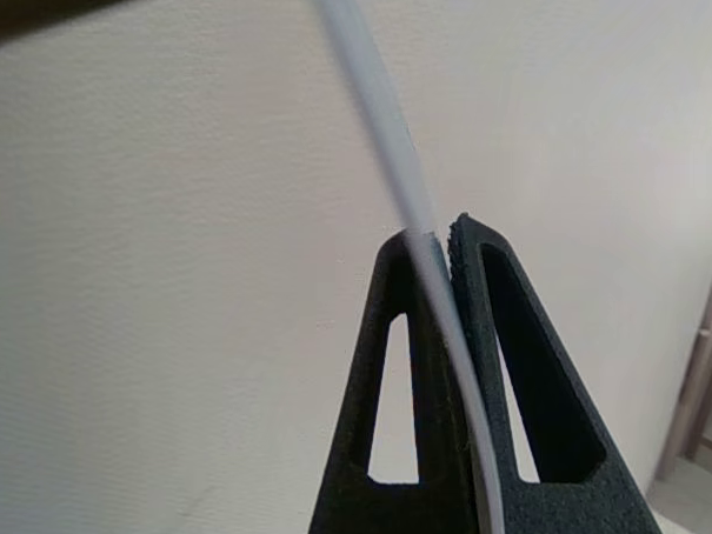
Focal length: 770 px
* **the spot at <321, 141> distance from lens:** 23.5 centimeters.
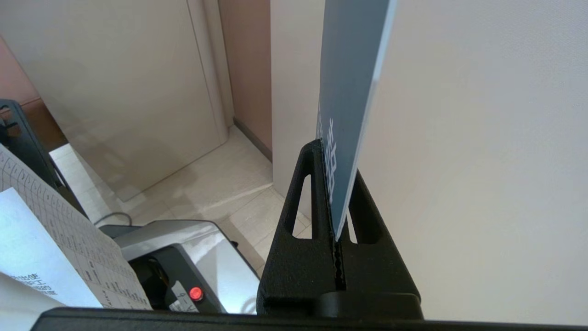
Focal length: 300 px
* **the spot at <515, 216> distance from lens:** 39.0 centimeters.
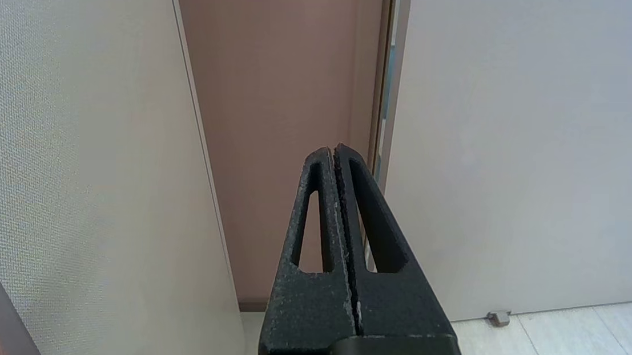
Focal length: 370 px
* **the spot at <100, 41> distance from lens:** 26.5 centimeters.
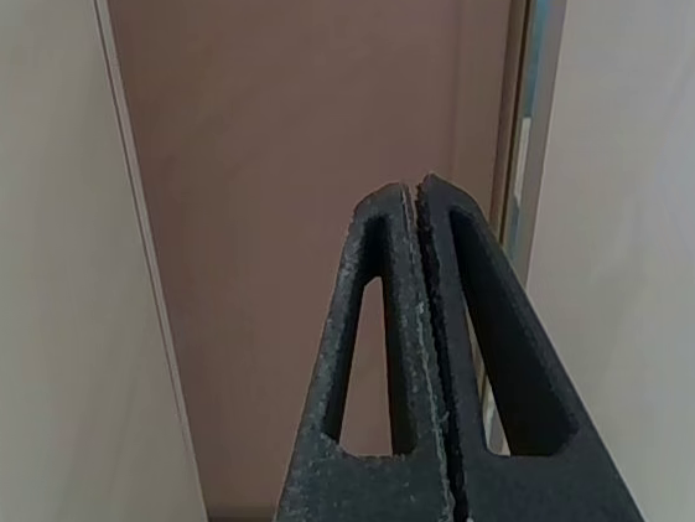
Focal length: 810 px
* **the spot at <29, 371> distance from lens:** 37.1 centimeters.
